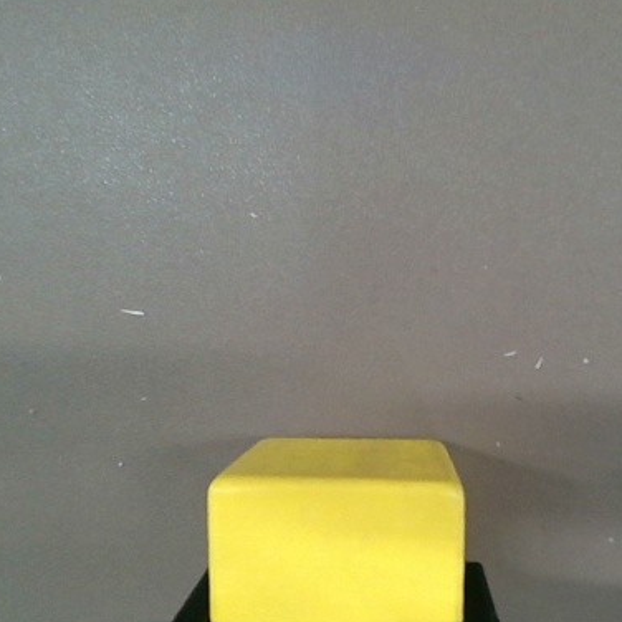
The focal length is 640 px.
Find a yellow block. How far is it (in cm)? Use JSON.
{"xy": [339, 535], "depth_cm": 12.3}
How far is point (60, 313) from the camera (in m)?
0.176
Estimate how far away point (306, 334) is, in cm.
17.0
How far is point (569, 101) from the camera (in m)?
0.157
